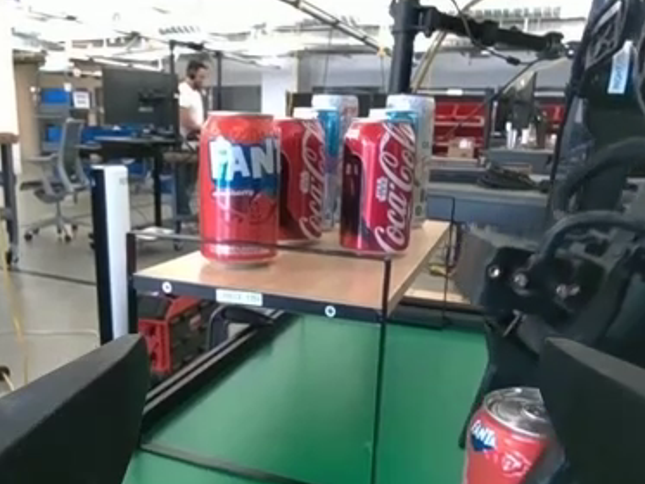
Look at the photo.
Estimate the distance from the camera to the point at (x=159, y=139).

That's 3.41 metres.

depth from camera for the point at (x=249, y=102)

4.51 metres from the camera.

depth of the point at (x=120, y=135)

Around 3.41 metres.

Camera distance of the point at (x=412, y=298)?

Maybe 0.80 metres.

